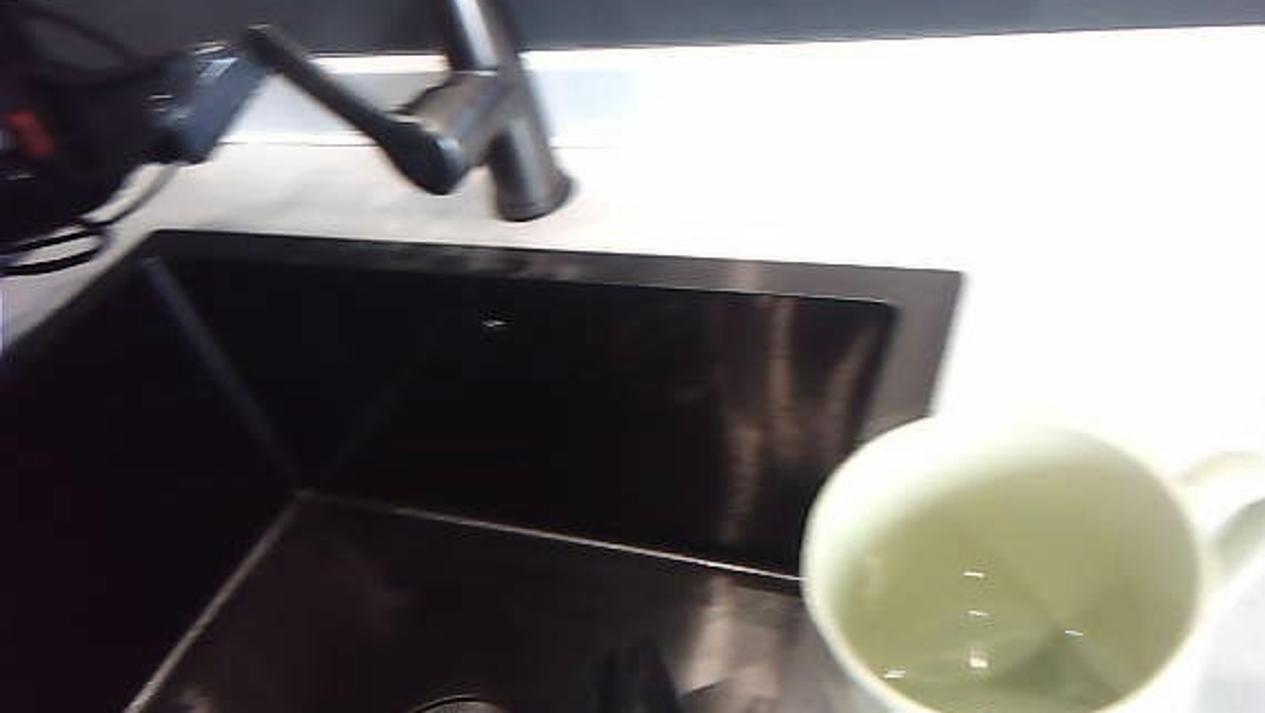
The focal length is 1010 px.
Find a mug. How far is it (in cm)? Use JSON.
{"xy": [1017, 589], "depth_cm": 28.0}
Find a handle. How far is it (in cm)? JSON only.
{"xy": [1239, 500], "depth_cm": 24.9}
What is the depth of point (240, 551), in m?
0.647
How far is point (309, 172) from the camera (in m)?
0.661
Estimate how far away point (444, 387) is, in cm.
57.4
